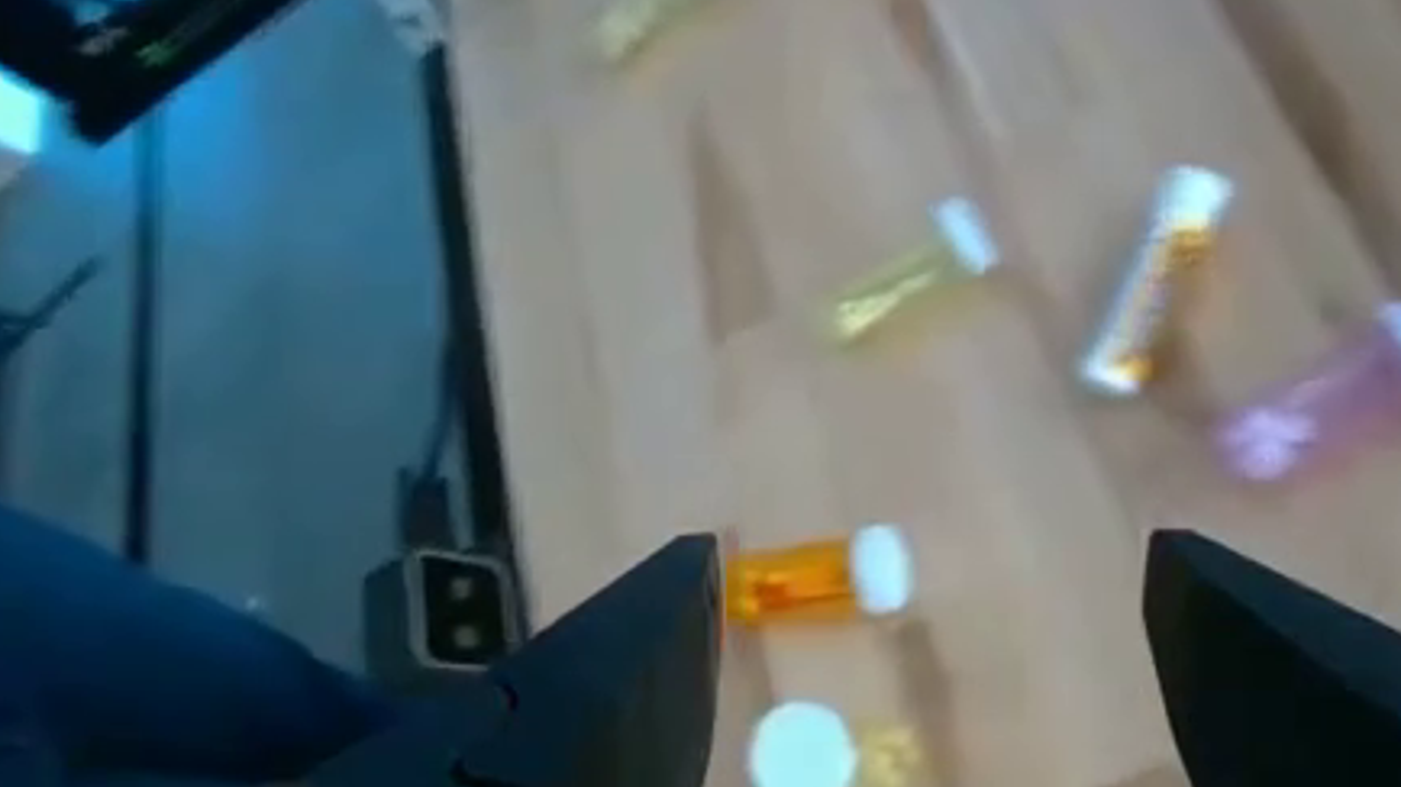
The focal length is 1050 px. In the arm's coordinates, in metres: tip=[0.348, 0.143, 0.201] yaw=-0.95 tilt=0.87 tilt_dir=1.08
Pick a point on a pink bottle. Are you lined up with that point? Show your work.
Pink bottle: at (1344, 395)
Going straight down, the gripper lands at: (1252, 726)
Offset right in the image ≈ 0.037 m
Offset up in the image ≈ 0.088 m
Image right, in the arm's axes = (cos(yaw), sin(yaw)) = (cos(-0.95), sin(-0.95)) = (0.582, -0.813)
Image up, in the arm's axes = (-sin(yaw), cos(yaw)) = (0.813, 0.582)
Move = offset right × image right + offset up × image up = 0.037 × (0.582, -0.813) + 0.088 × (0.813, 0.582) = (0.093, 0.021) m
Goal = tip + move = (0.348, 0.143) + (0.093, 0.021) = (0.441, 0.164) m
Distance to move = √(0.093² + 0.021²) = 0.095 m
Lined up (within 0.02 m)? 0.095 ≥ 0.02, so no
